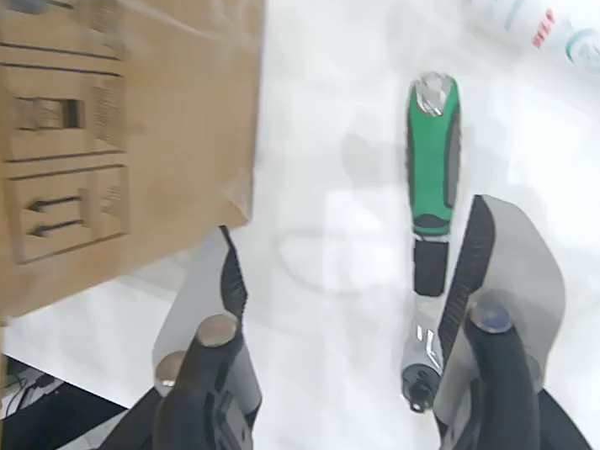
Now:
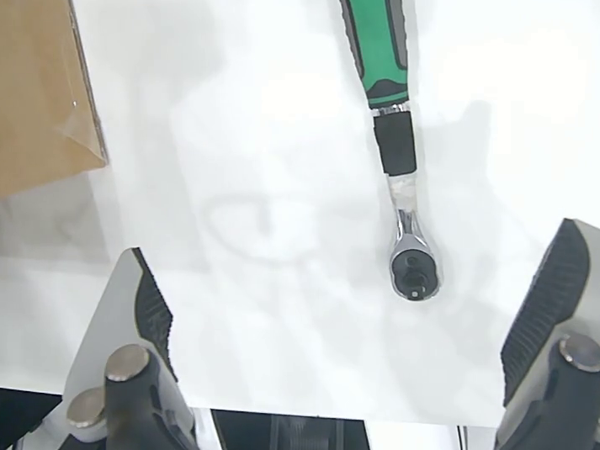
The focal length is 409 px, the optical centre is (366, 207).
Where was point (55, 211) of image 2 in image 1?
hidden
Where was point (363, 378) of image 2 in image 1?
out of view
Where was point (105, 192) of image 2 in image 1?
hidden
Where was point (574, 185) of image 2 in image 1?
[595, 345]
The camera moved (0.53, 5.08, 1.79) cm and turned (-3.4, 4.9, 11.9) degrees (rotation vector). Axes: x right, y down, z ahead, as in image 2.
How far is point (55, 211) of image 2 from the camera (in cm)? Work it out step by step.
In image 1: hidden, so can't triangulate
Depth ≈ 30.5 cm
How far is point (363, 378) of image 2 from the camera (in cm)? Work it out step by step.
In image 1: out of view, so can't triangulate
Depth ≈ 30.8 cm
